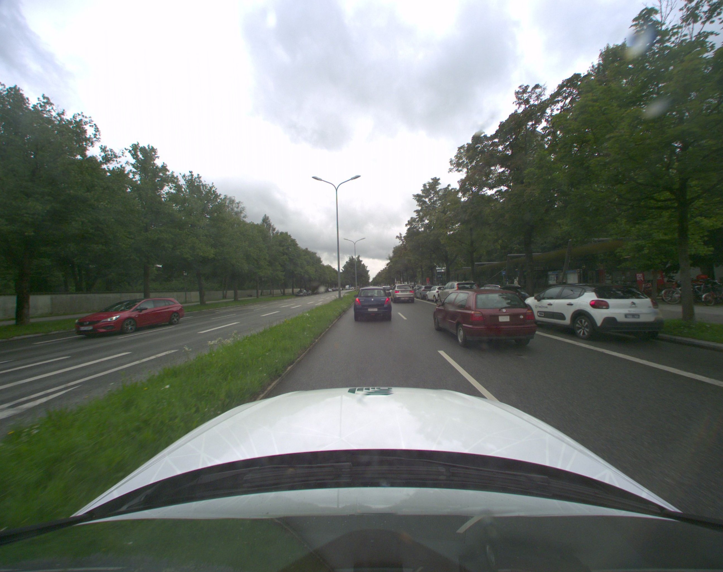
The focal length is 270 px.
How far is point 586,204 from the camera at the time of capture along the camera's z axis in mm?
7887

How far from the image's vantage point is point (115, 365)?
5.96m

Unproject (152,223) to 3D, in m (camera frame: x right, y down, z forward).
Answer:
(-17.27, -4.85, 21.80)

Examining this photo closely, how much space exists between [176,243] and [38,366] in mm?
18928

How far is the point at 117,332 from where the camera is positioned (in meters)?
11.2

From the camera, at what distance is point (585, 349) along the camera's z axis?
6.13 m

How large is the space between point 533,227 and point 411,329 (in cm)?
973

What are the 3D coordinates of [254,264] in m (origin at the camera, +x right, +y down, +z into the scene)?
(-15.46, -2.69, 37.27)

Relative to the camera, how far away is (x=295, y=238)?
206 ft

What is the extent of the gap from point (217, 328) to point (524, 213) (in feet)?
47.3

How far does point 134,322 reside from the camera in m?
11.9

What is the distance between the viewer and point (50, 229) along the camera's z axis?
14.0 meters

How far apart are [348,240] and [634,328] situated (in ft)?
152

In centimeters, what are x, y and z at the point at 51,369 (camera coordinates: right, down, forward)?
(-693, 185, 594)

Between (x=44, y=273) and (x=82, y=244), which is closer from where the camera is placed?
(x=82, y=244)

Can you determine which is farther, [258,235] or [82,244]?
[258,235]

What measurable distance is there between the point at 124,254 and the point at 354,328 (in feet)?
64.0

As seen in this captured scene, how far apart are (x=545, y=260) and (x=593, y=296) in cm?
2699

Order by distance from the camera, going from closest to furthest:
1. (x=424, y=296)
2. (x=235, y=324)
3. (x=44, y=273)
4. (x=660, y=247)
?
(x=235, y=324)
(x=660, y=247)
(x=424, y=296)
(x=44, y=273)

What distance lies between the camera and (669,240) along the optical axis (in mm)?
13766

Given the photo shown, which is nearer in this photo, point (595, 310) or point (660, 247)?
point (595, 310)

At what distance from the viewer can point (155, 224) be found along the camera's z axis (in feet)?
72.9

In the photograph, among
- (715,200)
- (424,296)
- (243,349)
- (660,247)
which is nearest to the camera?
(243,349)
